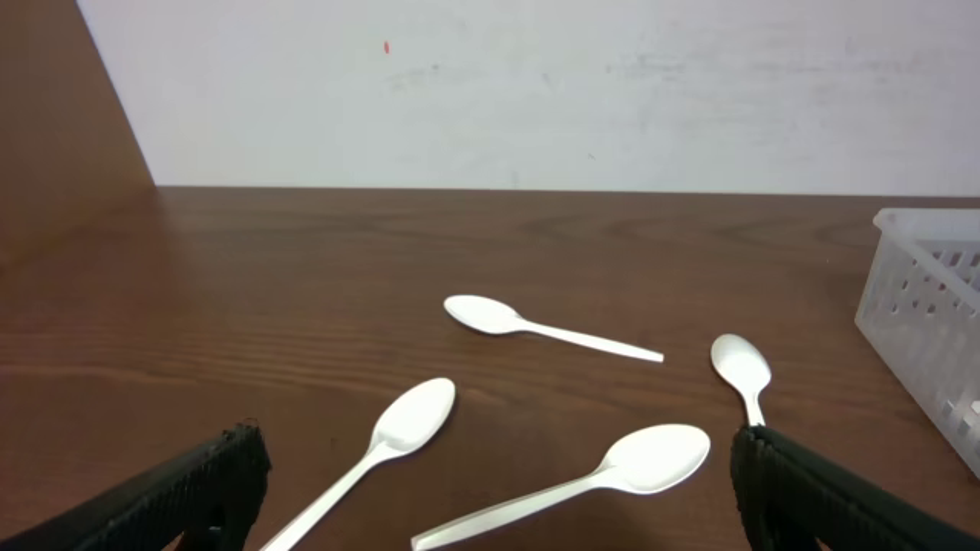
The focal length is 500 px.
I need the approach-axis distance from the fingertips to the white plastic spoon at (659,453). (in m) Only counting the approach direction, the white plastic spoon at (659,453) is forward of the fingertip plane by 0.133m.
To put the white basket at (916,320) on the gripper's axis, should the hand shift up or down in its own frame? In the tool frame, the vertical direction toward the white basket at (916,320) is down.
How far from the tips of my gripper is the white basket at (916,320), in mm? The straight-line distance between the gripper tips and the white basket at (916,320) is 334mm.
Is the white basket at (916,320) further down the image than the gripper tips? No.
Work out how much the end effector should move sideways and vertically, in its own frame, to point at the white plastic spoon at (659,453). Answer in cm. The sideways and vertical offset from the gripper's axis to the white plastic spoon at (659,453) is 9.2cm to the right and 13.7cm down.
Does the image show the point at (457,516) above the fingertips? No.
